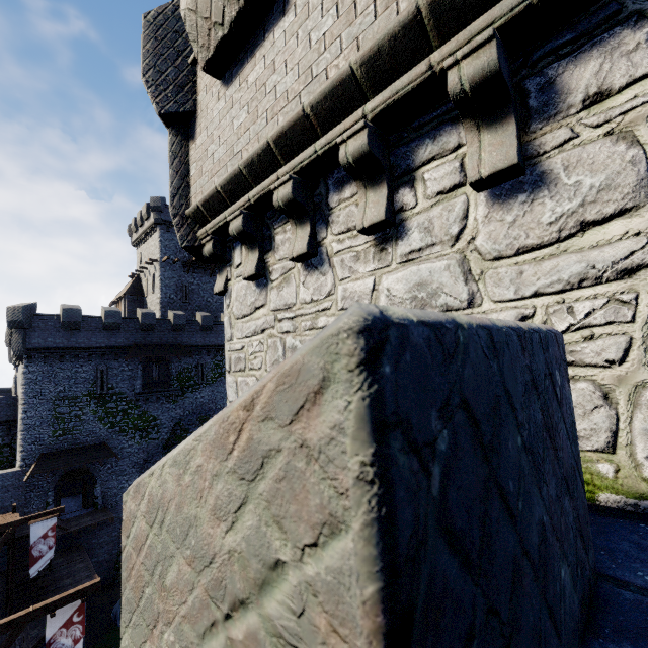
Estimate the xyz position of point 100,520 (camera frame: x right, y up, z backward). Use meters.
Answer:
(-17.75, -15.66, -25.77)

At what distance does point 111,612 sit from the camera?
24219 mm

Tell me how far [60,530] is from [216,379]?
17.4 m

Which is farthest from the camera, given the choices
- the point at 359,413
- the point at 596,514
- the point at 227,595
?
the point at 596,514

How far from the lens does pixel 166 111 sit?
5039 mm

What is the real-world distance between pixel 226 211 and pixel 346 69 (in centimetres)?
238

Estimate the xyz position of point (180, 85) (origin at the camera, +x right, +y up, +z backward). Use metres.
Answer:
(-2.25, 3.74, -5.08)

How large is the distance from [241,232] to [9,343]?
48.4 meters

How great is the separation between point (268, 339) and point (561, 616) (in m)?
3.59

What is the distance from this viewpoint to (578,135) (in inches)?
76.4

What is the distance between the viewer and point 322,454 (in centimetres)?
47

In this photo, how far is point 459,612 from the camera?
1.66 feet

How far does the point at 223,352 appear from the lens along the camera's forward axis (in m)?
38.1

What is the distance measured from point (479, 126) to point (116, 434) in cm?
3600

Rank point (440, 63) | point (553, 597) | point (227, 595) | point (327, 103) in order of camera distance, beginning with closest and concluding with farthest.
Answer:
point (227, 595)
point (553, 597)
point (440, 63)
point (327, 103)

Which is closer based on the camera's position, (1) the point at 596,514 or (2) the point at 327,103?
(1) the point at 596,514

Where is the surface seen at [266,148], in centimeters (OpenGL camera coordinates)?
(-63, 195, -359)

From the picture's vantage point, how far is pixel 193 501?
30.4 inches

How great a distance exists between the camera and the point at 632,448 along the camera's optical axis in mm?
1734

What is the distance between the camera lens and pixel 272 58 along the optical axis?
3.61 m

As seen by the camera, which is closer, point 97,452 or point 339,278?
point 339,278

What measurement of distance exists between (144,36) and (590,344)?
7.25m

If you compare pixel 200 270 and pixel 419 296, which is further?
pixel 200 270
